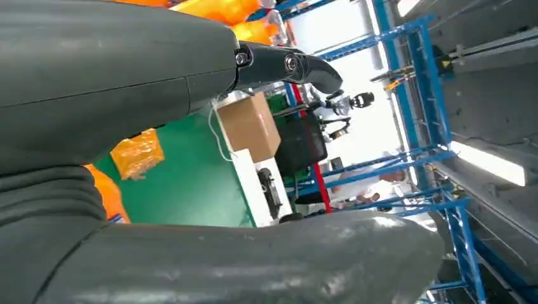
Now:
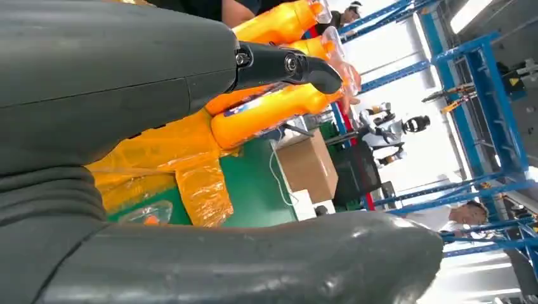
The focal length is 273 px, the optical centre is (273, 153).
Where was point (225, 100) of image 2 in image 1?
hidden
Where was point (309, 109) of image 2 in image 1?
hidden
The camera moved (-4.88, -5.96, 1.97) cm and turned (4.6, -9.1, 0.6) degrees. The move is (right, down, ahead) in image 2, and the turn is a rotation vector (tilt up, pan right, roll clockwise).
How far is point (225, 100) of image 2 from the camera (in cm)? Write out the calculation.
Match in image 1: hidden, so can't triangulate
Estimated depth ≈ 55.4 cm
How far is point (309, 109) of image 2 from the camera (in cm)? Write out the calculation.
Match in image 1: hidden, so can't triangulate
Estimated depth ≈ 50.7 cm
